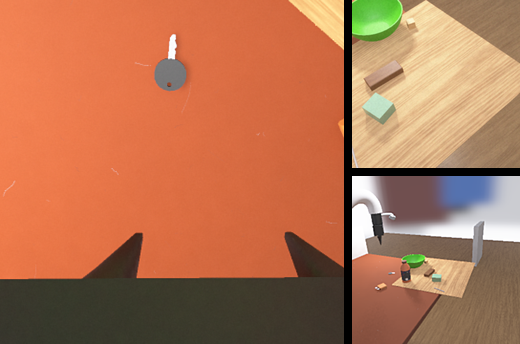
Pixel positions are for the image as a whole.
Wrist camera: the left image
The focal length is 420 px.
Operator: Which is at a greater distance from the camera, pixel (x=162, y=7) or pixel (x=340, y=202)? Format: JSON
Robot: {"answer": "pixel (x=340, y=202)"}
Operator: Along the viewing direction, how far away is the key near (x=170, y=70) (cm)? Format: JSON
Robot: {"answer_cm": 36.3}
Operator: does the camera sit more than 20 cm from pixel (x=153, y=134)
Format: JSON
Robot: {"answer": true}
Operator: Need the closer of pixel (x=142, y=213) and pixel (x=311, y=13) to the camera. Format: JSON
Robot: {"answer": "pixel (x=311, y=13)"}
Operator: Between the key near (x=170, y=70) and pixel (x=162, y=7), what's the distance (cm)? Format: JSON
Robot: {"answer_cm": 5.1}
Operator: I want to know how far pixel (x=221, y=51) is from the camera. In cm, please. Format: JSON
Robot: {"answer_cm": 36.0}
